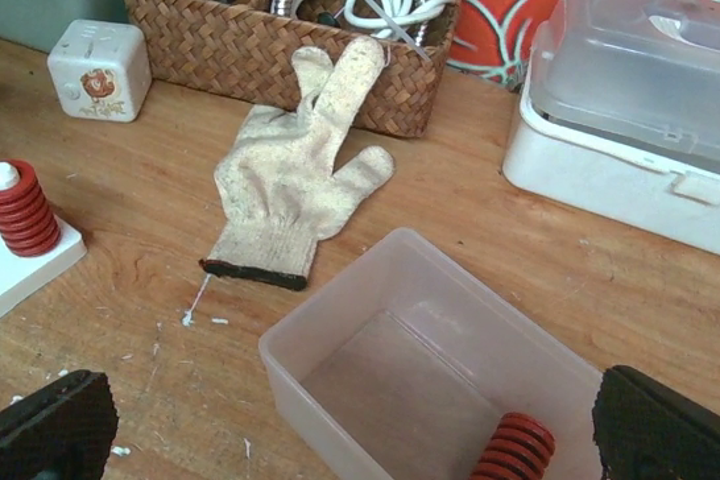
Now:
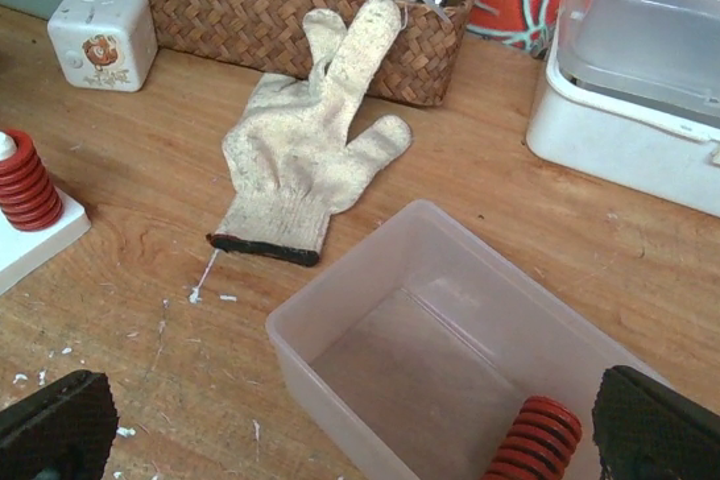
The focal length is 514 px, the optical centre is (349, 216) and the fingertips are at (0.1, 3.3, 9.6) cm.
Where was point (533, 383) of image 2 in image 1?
[509, 400]
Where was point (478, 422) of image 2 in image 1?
[458, 438]
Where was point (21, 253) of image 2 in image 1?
[20, 278]
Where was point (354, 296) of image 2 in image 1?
[340, 318]
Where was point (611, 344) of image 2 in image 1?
[582, 364]
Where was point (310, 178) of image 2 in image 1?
[298, 206]
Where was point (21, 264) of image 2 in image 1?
[20, 288]
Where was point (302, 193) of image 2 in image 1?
[291, 220]
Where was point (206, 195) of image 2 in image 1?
[198, 222]
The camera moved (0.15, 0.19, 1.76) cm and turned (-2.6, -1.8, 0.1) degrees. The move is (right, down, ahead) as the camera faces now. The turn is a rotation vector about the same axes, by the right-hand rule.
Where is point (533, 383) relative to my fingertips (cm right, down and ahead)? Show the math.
Same point in image 1: (509, 400)
Lens distortion: small
Corrected for the turn = (509, 400) rotated by (2.6, 1.8, -0.1) degrees = (525, 376)
Parallax in x = 525 - 533 = -8 px, too small to triangulate
Depth: about 26.9 cm
Right of the camera = (x - centre x) * depth / focal length = (533 - 349) * 26.9 / 514 = 9.6 cm
Down from the camera = (y - centre y) * depth / focal length = (383 - 216) * 26.9 / 514 = 8.7 cm
Offset = (right, down, depth) - fingertips = (9.6, 8.7, 26.9) - (0.1, 3.3, 9.6) = (9.5, 5.4, 17.3) cm
If I closed now, would that point be between the fingertips? no
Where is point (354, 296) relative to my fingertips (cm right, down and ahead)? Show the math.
Same point in image 1: (340, 318)
Lens distortion: small
Corrected for the turn = (340, 318) rotated by (2.6, 1.8, -0.1) degrees = (356, 294)
Parallax in x = 356 - 354 = 2 px, too small to triangulate
Depth: about 26.8 cm
Right of the camera = (x - centre x) * depth / focal length = (354 - 349) * 26.8 / 514 = 0.3 cm
Down from the camera = (y - centre y) * depth / focal length = (296 - 216) * 26.8 / 514 = 4.2 cm
Offset = (right, down, depth) - fingertips = (0.3, 4.2, 26.8) - (0.1, 3.3, 9.6) = (0.2, 0.9, 17.2) cm
If I closed now, would that point be between the fingertips? no
